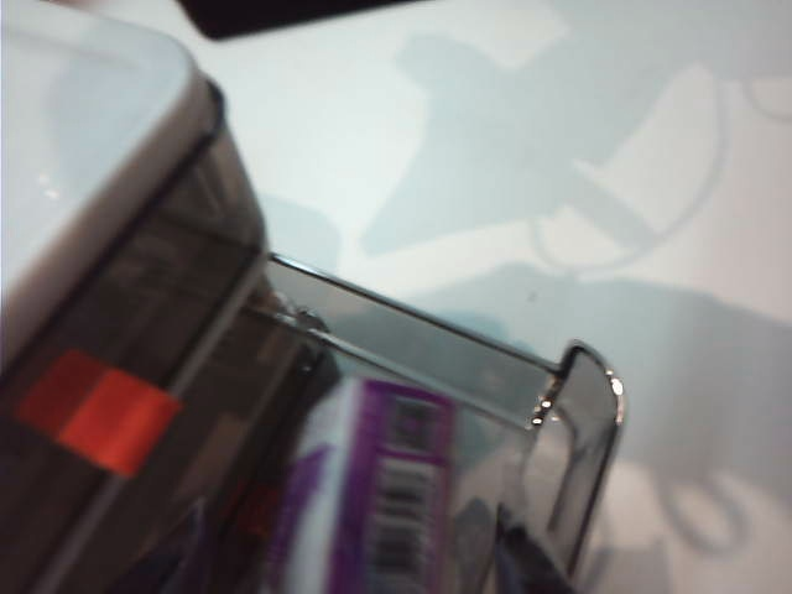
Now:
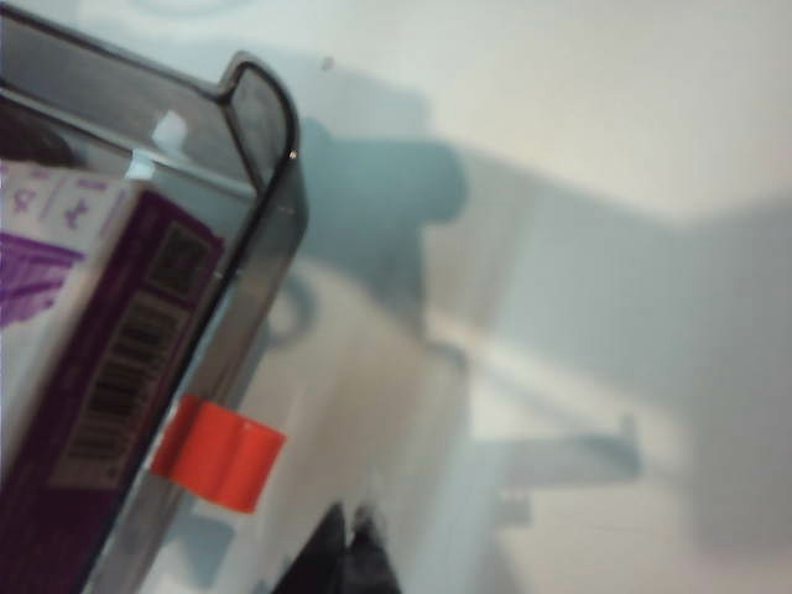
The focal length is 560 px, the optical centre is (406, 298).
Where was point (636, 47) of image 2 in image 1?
out of view
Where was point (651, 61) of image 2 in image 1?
out of view
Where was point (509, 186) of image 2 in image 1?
[702, 404]
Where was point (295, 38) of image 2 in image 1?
[502, 281]
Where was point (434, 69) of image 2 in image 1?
[620, 304]
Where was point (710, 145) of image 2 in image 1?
out of view
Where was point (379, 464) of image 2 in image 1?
out of view
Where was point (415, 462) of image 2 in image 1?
out of view
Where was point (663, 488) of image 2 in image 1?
out of view
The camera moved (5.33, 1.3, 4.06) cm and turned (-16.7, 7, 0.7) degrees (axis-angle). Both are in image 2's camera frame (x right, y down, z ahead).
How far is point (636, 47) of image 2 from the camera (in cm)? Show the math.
In image 1: out of view, so can't triangulate
Estimated depth ≈ 21.7 cm
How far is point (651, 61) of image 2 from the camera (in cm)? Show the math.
In image 1: out of view, so can't triangulate
Estimated depth ≈ 21.6 cm
